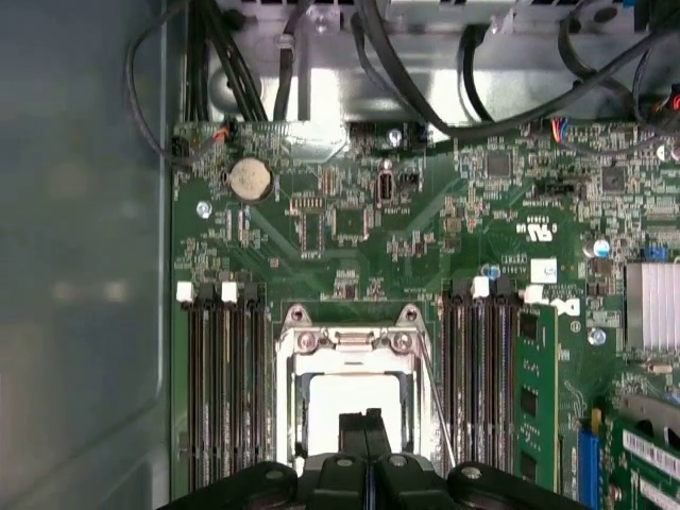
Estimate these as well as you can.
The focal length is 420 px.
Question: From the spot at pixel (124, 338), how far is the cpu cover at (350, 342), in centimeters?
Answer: 9.8 cm.

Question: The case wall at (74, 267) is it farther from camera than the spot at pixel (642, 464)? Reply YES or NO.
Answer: NO.

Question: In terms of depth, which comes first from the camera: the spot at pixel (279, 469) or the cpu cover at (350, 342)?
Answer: The spot at pixel (279, 469).

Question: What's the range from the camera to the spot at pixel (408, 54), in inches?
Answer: 8.8 in.

